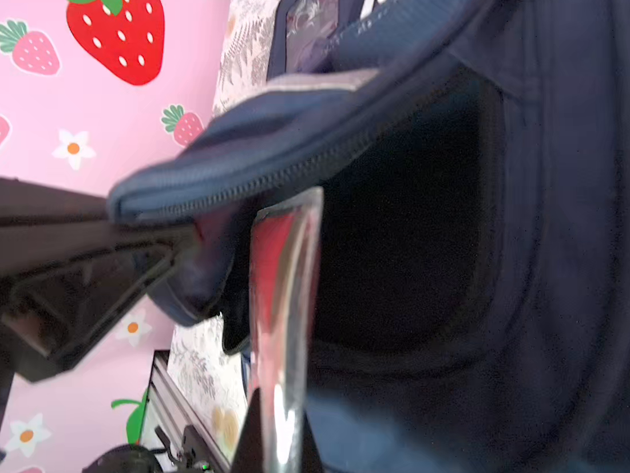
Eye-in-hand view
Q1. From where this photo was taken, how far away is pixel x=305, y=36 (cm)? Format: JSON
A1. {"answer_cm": 32.6}

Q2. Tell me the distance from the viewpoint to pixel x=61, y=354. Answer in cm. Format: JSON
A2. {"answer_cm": 14.6}

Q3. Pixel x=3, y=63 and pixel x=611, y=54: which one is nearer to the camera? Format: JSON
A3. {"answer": "pixel x=611, y=54"}

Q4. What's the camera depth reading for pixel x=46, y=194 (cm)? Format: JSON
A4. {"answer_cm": 13.5}

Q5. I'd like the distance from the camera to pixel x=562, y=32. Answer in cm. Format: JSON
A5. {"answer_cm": 11.6}

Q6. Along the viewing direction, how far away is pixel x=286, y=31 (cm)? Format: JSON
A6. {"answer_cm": 35.9}

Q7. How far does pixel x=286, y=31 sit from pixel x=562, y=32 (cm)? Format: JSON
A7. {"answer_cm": 29.6}

